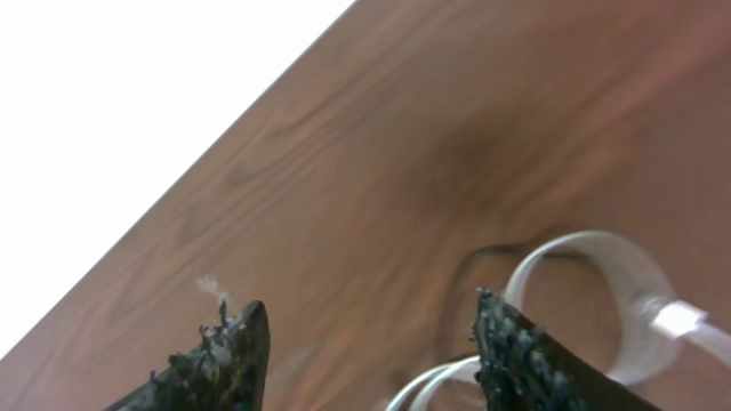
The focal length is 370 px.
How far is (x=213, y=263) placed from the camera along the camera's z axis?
412mm

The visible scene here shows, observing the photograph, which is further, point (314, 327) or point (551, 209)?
point (314, 327)

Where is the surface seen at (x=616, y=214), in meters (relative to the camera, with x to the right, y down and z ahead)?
(0.173, 0.007, 0.250)

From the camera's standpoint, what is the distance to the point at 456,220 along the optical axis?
30.1 centimetres

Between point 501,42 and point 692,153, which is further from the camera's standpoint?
point 501,42

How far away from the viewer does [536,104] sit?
304 mm

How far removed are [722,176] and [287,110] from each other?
1.290 feet

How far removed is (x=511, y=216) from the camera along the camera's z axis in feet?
0.926

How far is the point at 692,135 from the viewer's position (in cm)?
24.5

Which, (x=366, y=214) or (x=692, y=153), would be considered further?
(x=366, y=214)

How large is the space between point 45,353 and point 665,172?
2.371ft

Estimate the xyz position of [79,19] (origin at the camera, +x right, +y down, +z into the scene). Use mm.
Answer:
(-255, -166, 331)

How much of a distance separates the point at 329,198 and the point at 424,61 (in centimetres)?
16.9

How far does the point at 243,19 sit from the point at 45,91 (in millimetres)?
204

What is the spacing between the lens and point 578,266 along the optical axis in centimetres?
25.0

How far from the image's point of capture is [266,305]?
0.360 metres

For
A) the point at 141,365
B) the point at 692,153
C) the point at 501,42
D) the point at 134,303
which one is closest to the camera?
the point at 692,153

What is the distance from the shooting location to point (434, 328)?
0.919 feet

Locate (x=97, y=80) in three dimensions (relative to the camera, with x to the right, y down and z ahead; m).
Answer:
(-0.264, -0.123, 0.367)

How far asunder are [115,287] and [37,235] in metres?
0.106

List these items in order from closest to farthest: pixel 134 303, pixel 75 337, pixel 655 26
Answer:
pixel 655 26
pixel 134 303
pixel 75 337

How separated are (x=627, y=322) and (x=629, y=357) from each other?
0.021 meters

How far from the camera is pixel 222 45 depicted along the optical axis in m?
0.403
